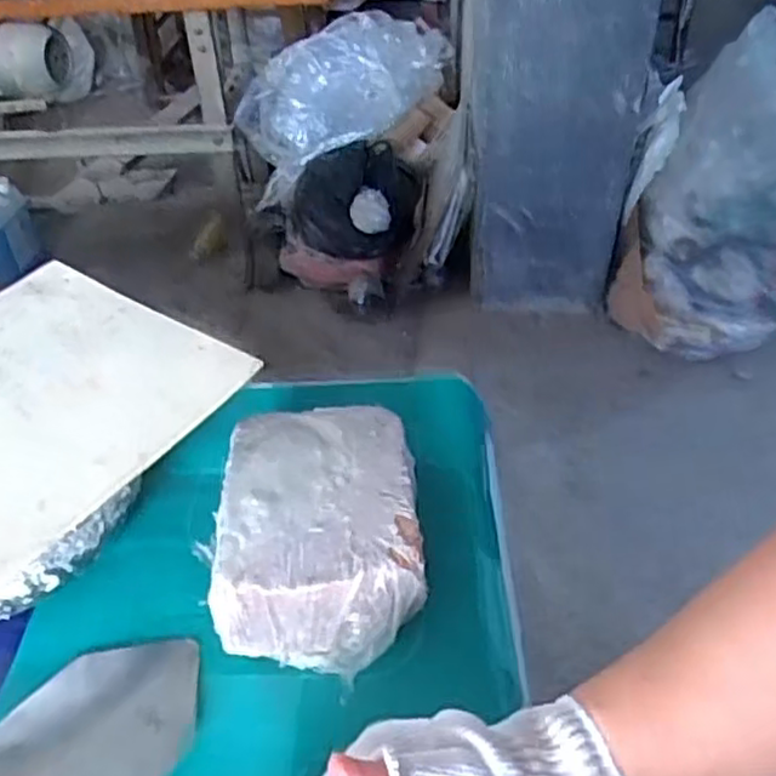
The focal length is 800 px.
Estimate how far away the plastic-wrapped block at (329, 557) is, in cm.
48.8
